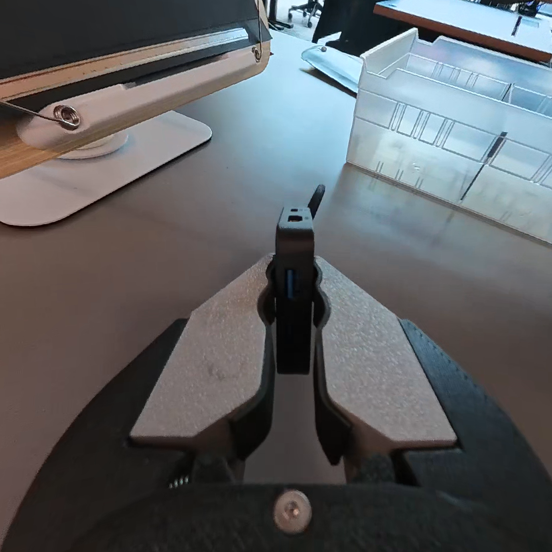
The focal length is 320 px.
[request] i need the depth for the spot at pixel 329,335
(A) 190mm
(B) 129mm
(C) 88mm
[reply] C
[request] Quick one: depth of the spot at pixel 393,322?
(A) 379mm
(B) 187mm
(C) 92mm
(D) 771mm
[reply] C
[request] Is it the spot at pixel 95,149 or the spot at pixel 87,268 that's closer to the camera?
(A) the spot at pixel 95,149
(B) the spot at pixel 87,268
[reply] B
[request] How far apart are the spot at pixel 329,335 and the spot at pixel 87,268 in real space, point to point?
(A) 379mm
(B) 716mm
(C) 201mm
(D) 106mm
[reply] C
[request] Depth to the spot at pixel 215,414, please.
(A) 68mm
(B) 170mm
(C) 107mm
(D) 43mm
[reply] A
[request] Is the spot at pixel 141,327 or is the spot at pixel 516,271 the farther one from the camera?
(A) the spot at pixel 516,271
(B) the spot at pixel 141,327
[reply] A
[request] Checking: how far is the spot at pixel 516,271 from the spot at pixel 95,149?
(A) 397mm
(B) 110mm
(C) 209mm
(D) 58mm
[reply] A
